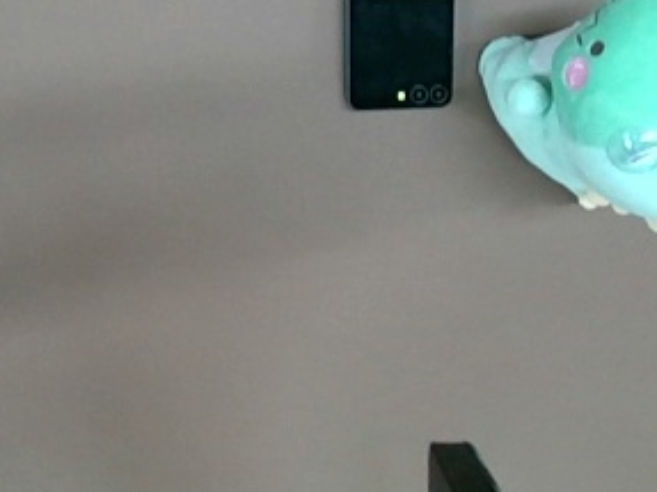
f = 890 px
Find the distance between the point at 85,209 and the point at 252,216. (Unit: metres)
0.118 m.
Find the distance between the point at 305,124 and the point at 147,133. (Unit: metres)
0.109 m.
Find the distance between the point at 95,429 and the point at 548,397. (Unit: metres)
0.341 m.
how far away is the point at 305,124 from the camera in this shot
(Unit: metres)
0.610 m.
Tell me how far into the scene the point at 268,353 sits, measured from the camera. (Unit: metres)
0.666 m.
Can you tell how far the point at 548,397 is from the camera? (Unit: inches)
27.6 in.
